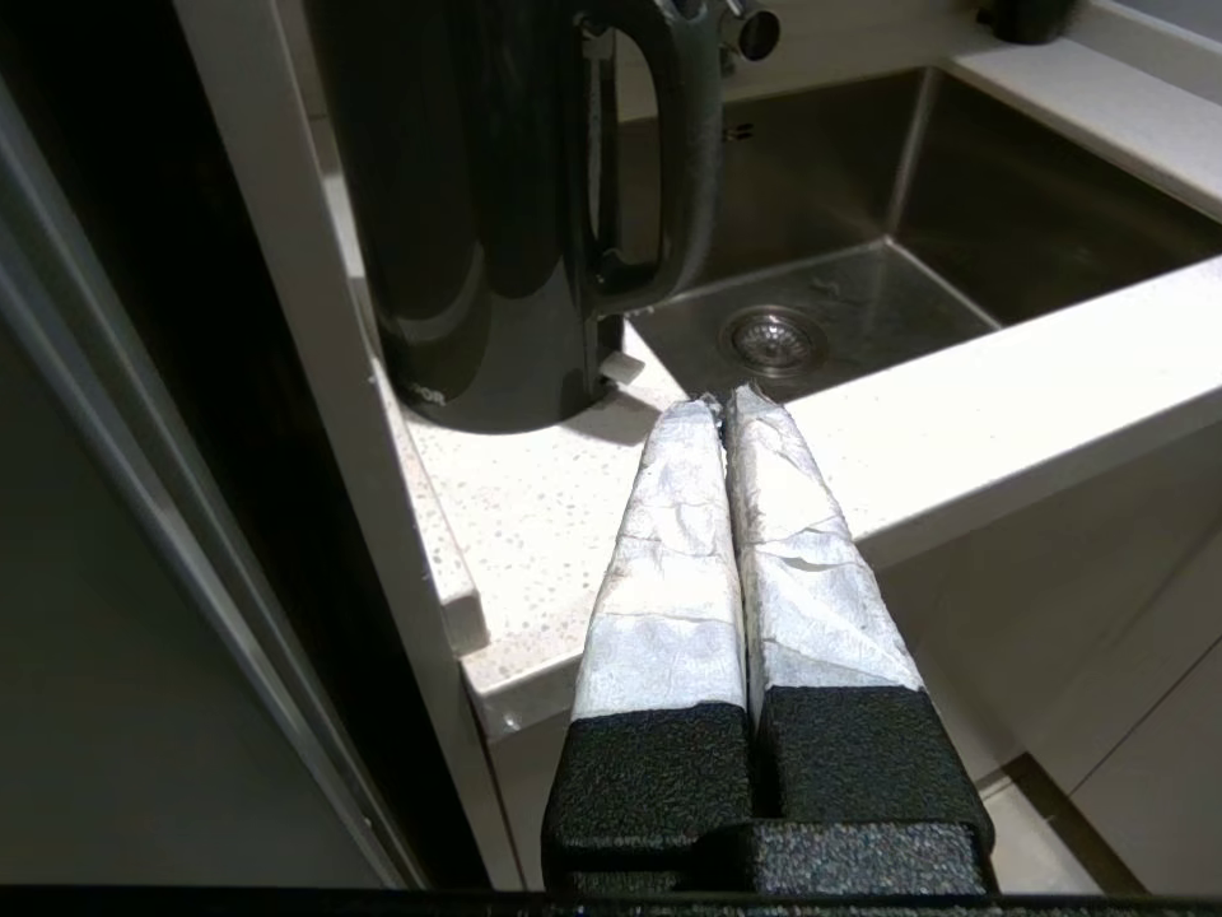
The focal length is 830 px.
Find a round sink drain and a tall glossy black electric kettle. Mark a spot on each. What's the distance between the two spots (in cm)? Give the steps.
Round sink drain: pixel (777, 341), depth ≈ 87.3 cm
Tall glossy black electric kettle: pixel (466, 80), depth ≈ 32.0 cm
Offset across the image ≈ 20.8 cm
Depth offset = 87.3 − 32.0 = 55.3 cm
Straight-line distance = √(offset across the image² + depth offset²) = √(20.8² + 55.3²) = 59.1 cm
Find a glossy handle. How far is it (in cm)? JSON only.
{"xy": [691, 167], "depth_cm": 33.3}
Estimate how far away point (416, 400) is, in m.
0.45
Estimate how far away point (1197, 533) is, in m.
0.77
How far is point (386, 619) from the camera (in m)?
0.33
